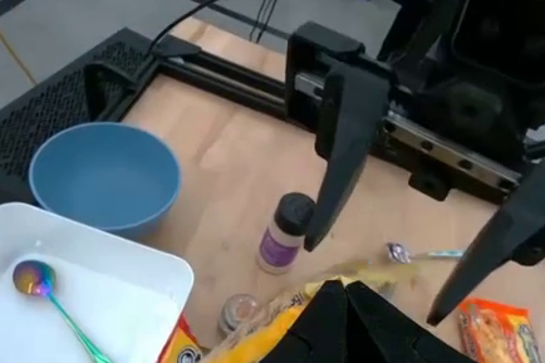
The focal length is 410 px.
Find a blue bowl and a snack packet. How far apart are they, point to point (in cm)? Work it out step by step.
Blue bowl: at (103, 167), depth ≈ 48.5 cm
Snack packet: at (500, 344), depth ≈ 50.8 cm
Difference in the image plane ≈ 53.3 cm
Depth difference = 50.8 − 48.5 = 2.3 cm
Total distance = √(difference in the image plane² + depth difference²) = √(53.3² + 2.3²) = 53.3 cm
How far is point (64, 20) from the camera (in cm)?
186.9
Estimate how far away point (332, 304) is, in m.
0.089
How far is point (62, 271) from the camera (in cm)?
42.7
